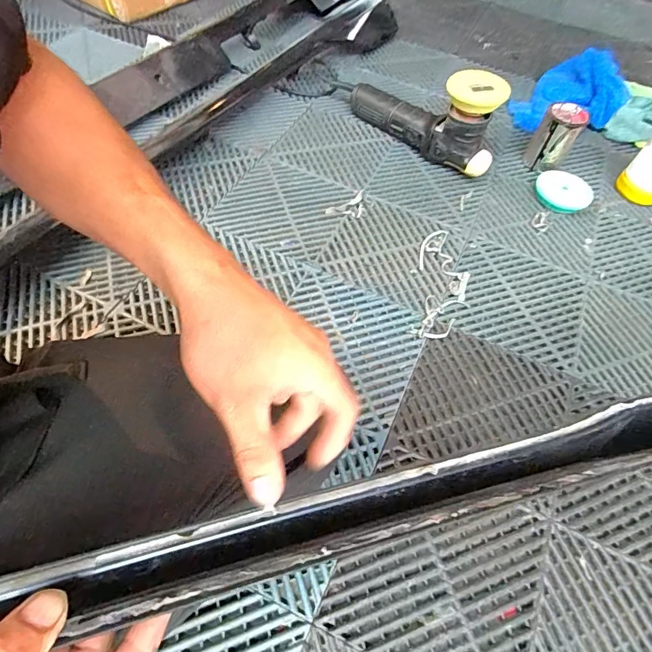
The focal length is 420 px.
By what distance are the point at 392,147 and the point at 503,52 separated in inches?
21.99

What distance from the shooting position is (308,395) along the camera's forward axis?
0.280 meters

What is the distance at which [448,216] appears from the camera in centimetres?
73.8

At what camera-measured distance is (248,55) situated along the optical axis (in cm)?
99.3

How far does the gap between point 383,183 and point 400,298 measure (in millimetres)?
265

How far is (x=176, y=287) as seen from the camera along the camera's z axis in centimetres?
23.5

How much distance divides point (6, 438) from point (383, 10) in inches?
47.54

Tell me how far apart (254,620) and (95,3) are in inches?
51.10

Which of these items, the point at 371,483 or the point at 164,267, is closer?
the point at 164,267

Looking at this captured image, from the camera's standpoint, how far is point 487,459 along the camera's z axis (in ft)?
0.934

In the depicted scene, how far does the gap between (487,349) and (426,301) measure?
10.9cm

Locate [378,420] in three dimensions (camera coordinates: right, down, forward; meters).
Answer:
(0.065, 0.116, 0.519)

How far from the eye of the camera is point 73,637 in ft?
0.639

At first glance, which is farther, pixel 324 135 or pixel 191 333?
pixel 324 135

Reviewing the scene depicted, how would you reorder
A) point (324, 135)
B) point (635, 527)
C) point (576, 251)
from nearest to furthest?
point (635, 527)
point (576, 251)
point (324, 135)

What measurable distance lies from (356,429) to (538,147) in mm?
662

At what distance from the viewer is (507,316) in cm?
62.7

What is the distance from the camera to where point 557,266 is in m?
0.690

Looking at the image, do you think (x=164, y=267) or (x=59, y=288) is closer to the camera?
(x=164, y=267)

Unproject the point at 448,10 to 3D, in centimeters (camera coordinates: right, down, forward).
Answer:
(35.2, -91.1, 122.2)

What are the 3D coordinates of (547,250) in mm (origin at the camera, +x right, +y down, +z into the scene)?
(371, -126, 709)

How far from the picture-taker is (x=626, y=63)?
119.3 cm

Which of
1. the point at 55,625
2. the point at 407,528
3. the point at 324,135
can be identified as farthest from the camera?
the point at 324,135
